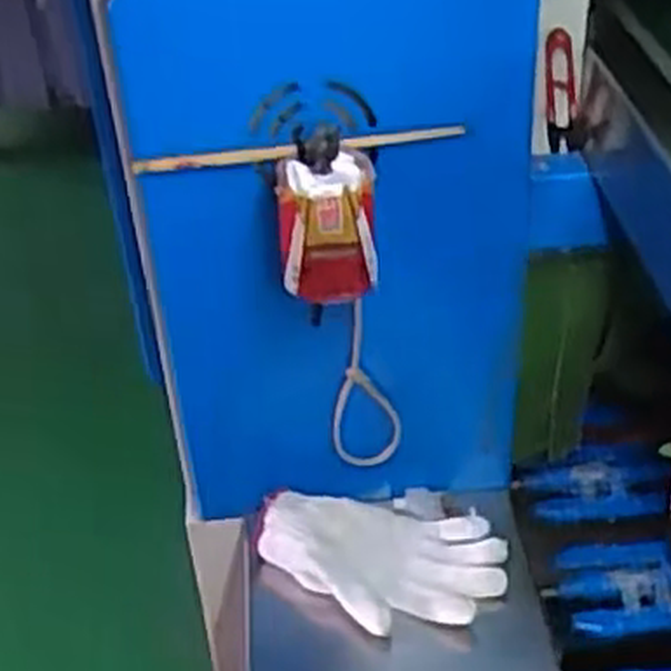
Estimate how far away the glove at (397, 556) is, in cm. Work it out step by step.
Endpoints: (257, 556), (508, 556)
Real size ≈ 20.3 cm
Size in pixels = 508 - 257 = 251 px
Focal length ≈ 1100 px
Distance = focal length * real size / size in pixels = 1100 * 20.3 / 251 = 89.0 cm
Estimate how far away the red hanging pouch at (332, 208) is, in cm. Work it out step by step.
Endpoints: (321, 128), (329, 307)
Real size ≈ 12.3 cm
Size in pixels = sqrt((329 - 321)^2 + (307 - 128)^2) = 179 px
Distance = focal length * real size / size in pixels = 1100 * 12.3 / 179 = 75.6 cm
